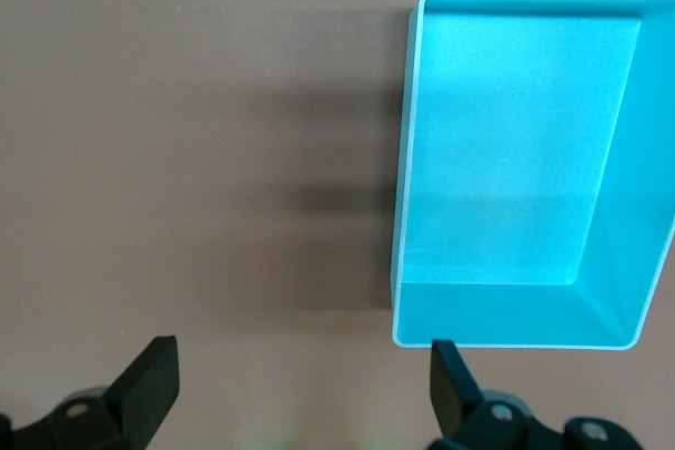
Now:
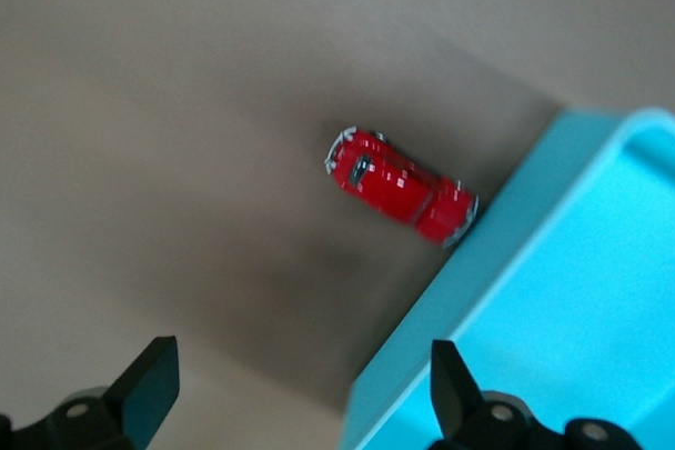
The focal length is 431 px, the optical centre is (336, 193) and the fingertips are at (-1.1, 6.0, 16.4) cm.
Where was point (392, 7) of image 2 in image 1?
[263, 9]
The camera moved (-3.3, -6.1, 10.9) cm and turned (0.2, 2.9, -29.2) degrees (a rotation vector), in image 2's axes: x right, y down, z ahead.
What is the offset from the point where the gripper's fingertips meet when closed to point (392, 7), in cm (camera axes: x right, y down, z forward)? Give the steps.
In image 1: (263, 9)
Lens distortion: small
Corrected for the turn = (263, 9) rotated by (-0.2, -2.9, 29.2) degrees = (341, -8)
Shift in x = 341 - 392 = -51 px
Pixels from centre = 341 - 336 = 5 px
Depth = (focal length * move right - pixels from centre * move ahead) / shift = (431 * (-3.3) - 5 * 10.9) / (-51) = (-1422.3 - 54.5) / (-51) = -1476.8 / (-51) = 29.0 cm
Right of the camera ≈ 3.7 cm
Down from the camera ≈ -12.7 cm
From the fingertips = (right, down, depth) - fingertips = (3.7, -12.7, 29.0) - (-1.1, 6.0, 16.4) = (4.8, -18.7, 12.6) cm
If I closed now, would that point be between the fingertips? no
